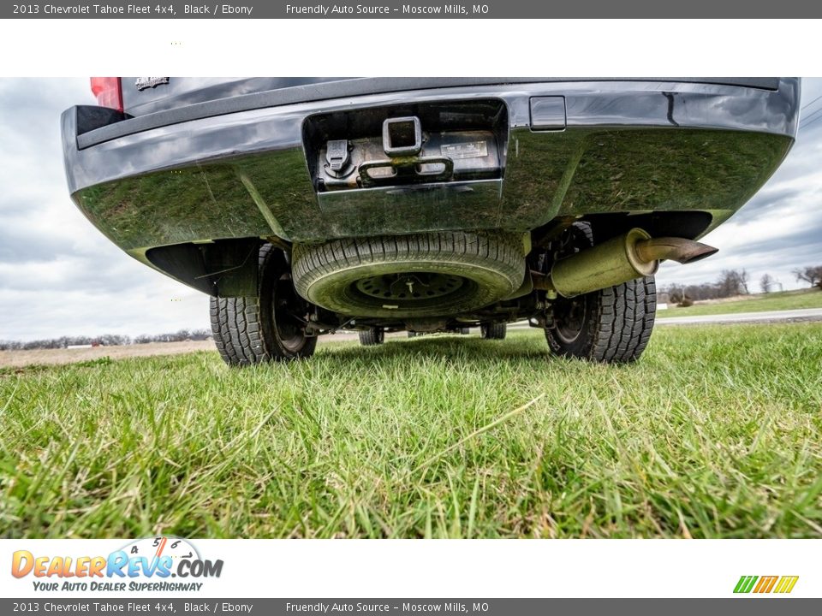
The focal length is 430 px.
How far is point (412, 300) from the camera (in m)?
2.012
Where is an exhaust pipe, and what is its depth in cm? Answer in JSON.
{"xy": [620, 263], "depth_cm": 148.0}
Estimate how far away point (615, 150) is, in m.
1.100
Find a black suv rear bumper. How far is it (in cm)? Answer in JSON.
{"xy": [524, 196], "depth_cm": 118.1}
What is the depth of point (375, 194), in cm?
115.2
